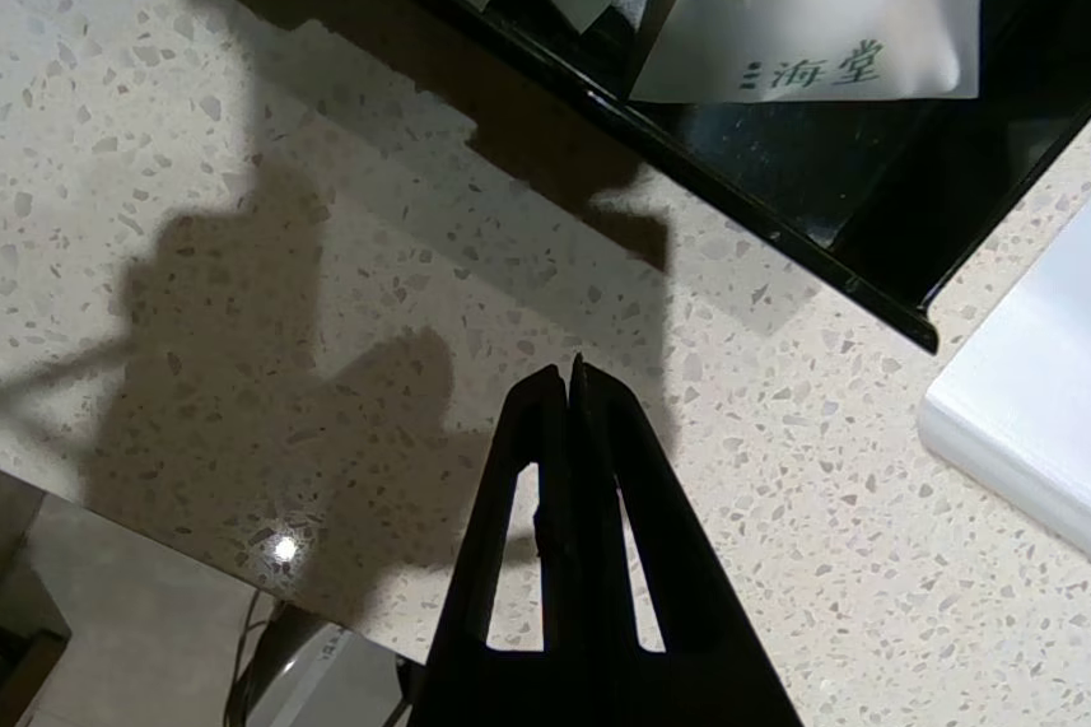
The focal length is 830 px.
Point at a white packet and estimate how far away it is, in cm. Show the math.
Position in the image: (779, 33)
Edge pixels: (657, 35), (978, 35)
Size in pixels = 978 - 657 = 321 px
True size: about 6.3 cm
Depth = focal length * true size / size in pixels = 830 * 6.3 / 321 = 16.3 cm
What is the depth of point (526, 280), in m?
0.199
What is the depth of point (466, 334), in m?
0.203
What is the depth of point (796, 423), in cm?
21.9
